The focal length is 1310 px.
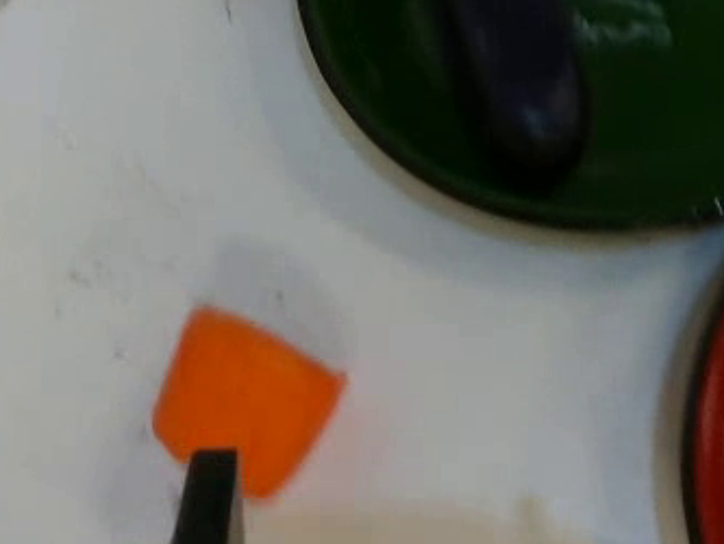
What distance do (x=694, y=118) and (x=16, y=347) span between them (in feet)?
0.85

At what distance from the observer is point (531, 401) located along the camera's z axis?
452 mm

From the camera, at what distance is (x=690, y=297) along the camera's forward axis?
1.485 feet

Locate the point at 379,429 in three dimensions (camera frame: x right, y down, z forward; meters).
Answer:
(0.006, 0.055, 0.459)

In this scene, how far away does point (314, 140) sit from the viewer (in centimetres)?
49.2

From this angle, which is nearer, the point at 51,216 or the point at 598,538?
the point at 598,538

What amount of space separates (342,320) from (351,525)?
0.236 feet

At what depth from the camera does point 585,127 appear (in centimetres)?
44.6

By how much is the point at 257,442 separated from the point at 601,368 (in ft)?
0.40

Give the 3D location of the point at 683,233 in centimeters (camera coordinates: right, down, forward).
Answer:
(11.0, -1.3, 45.9)

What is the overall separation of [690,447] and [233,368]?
14.3cm

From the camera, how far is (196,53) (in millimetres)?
511

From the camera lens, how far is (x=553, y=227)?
43.9cm

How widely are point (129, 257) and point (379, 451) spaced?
121 millimetres

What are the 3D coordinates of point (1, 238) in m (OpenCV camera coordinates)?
(-0.140, -0.013, 0.504)

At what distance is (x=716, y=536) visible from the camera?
405 millimetres

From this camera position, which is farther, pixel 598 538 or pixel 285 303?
pixel 285 303

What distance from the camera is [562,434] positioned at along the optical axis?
447 mm

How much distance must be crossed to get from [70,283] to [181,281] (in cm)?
4.4

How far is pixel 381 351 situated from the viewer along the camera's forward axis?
1.529 feet
